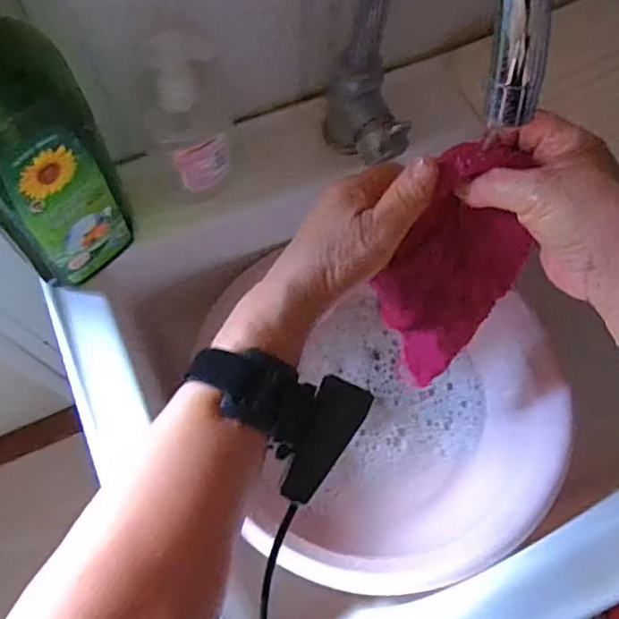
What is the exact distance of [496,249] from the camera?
369mm

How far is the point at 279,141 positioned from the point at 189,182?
10.2 cm

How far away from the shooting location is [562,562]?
44.7cm

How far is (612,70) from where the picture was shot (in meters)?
0.565

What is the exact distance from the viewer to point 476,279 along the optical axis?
39.4 cm

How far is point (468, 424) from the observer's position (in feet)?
2.016

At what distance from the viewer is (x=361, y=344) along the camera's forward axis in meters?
0.637

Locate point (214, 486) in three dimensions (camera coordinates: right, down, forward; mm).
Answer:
(-43, 80, 271)

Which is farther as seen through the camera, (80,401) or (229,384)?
(80,401)

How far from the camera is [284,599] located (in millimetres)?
552

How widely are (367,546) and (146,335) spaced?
0.290 m

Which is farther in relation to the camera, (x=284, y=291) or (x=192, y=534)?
(x=284, y=291)

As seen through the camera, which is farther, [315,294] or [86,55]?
[86,55]

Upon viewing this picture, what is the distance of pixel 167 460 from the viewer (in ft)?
0.870

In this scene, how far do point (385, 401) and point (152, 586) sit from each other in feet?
1.348

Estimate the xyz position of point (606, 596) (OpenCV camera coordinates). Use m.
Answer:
(0.203, 0.196, 0.409)

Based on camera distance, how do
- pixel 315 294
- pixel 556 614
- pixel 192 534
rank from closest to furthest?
pixel 192 534 → pixel 315 294 → pixel 556 614

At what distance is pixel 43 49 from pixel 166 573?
29.2 centimetres

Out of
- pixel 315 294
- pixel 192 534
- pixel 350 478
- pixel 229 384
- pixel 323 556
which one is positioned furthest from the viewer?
pixel 350 478

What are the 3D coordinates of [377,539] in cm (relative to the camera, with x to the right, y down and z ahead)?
(6.5, 21.9, 56.7)

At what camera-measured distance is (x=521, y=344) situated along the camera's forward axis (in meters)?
0.558

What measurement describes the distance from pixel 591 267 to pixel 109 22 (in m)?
0.355

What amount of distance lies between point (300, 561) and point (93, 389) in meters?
0.208
